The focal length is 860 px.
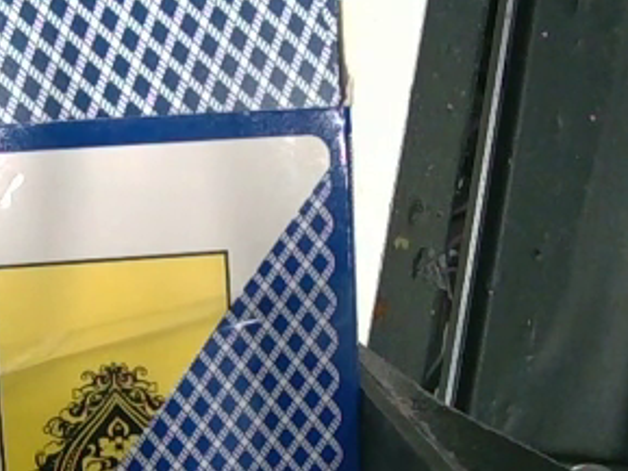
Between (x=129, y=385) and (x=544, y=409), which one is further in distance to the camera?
(x=544, y=409)

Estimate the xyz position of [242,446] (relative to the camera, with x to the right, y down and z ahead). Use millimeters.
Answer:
(-10, 28, 113)

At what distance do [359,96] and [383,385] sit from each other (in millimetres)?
200

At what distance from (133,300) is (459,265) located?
23.0 centimetres

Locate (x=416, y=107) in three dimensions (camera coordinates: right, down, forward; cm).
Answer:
(3.5, -4.5, 31.3)

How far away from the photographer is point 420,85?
31.2 cm

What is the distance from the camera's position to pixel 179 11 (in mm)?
108

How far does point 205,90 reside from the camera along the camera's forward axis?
0.358 feet

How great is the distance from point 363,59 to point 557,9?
2.85 inches

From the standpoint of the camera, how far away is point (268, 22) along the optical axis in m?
0.111

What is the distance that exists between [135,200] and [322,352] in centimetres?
3.2

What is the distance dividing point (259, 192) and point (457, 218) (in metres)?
0.220

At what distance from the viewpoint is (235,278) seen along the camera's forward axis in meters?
0.112

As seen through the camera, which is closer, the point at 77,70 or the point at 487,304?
the point at 77,70

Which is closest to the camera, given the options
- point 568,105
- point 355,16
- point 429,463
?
point 429,463

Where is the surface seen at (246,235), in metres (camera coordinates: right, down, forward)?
(-0.009, 0.000, 0.112)

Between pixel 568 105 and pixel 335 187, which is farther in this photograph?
pixel 568 105

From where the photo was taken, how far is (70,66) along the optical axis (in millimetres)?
105

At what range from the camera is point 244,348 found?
0.113m

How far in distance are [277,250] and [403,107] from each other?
0.207 metres

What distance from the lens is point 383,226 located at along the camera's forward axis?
31.3 cm

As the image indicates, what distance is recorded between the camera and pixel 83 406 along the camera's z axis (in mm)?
108

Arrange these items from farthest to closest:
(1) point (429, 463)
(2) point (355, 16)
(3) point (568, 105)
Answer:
(3) point (568, 105) → (2) point (355, 16) → (1) point (429, 463)
